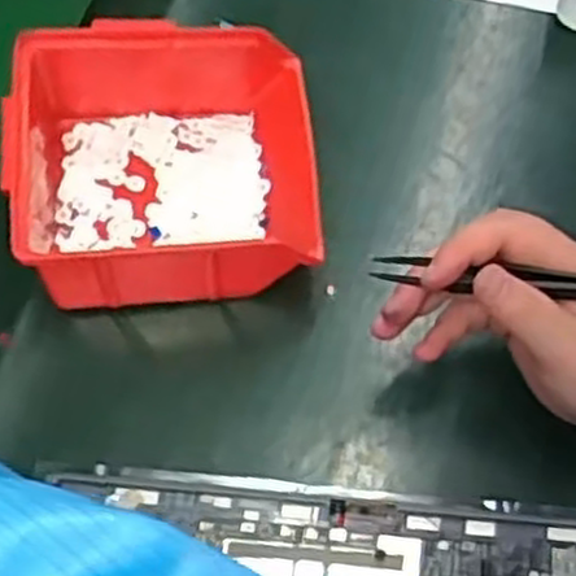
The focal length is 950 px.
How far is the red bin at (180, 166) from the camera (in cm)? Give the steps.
Edge pixels: (0, 164), (317, 164)
True size ≈ 15.4 cm
Apparent size = 317 - 0 = 317 px
Depth = focal length × true size / apparent size = 950 × 15.4 / 317 = 46.2 cm
